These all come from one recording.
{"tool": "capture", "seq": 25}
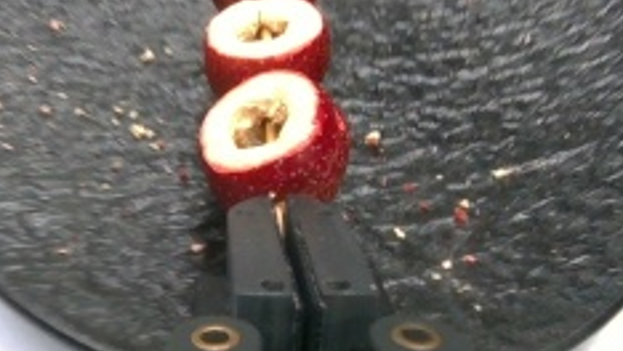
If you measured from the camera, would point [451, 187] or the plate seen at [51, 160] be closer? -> plate seen at [51, 160]
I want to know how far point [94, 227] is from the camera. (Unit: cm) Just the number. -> 12.5
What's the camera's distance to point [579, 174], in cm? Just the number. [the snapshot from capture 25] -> 15.7
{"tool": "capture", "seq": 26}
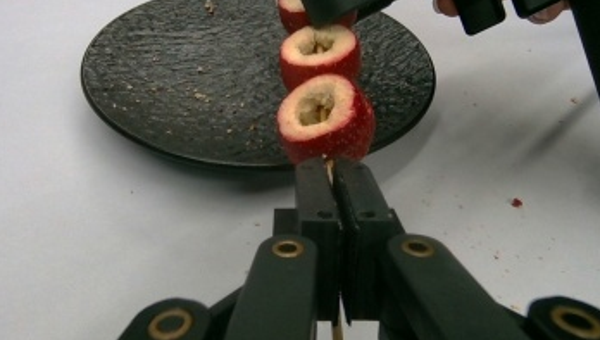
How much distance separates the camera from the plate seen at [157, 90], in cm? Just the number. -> 20.8
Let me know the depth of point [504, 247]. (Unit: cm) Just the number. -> 16.9
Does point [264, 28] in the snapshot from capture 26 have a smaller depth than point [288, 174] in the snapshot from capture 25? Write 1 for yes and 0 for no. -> 0
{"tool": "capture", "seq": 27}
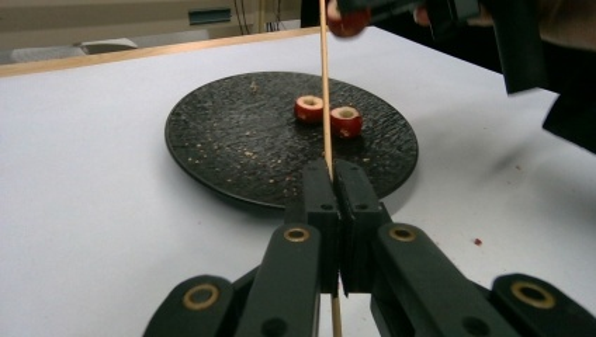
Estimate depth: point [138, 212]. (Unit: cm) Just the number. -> 19.7
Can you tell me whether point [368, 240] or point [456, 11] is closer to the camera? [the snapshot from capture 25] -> point [368, 240]
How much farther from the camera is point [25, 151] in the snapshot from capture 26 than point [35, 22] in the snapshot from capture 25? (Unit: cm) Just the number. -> 2.6
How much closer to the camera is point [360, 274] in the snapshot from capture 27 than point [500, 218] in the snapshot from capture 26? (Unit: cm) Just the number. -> 10.2
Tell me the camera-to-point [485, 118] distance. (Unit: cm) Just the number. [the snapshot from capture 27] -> 35.4
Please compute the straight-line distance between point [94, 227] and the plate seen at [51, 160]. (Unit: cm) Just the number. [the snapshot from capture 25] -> 2.3
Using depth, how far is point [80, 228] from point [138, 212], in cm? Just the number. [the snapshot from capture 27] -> 3.2
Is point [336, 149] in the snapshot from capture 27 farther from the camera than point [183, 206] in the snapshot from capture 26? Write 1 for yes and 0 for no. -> 1
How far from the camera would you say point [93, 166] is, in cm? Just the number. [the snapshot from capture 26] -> 18.2
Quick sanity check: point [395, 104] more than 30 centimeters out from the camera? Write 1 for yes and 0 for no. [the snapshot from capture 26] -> 0
